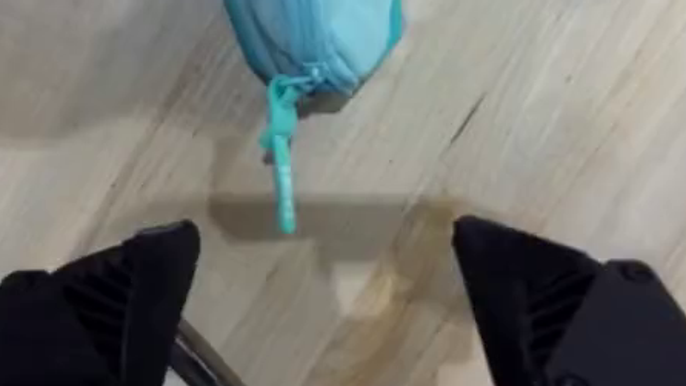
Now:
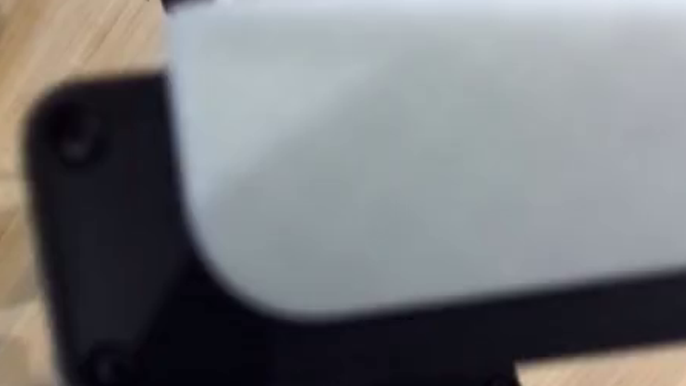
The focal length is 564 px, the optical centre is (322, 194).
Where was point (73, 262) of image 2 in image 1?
moved
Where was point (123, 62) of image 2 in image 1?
out of view
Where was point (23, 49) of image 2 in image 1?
out of view
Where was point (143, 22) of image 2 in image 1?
out of view
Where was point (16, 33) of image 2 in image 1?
out of view
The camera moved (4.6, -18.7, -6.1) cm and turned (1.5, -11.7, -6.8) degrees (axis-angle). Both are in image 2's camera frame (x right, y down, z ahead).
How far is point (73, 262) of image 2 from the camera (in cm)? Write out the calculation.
In image 1: it moved, so can't triangulate
Depth by eye ≈ 6.8 cm
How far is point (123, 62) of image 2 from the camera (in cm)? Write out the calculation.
In image 1: out of view, so can't triangulate
Depth by eye ≈ 34.2 cm
